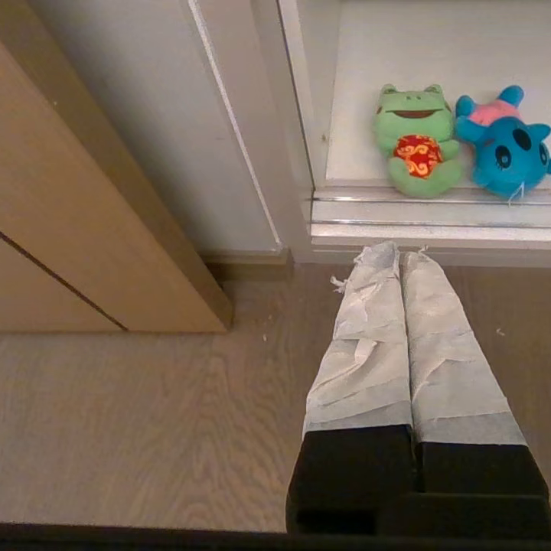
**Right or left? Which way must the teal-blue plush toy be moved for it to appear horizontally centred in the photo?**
Left.

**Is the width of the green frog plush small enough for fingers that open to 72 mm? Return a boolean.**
False

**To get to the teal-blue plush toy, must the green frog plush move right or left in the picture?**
Right.

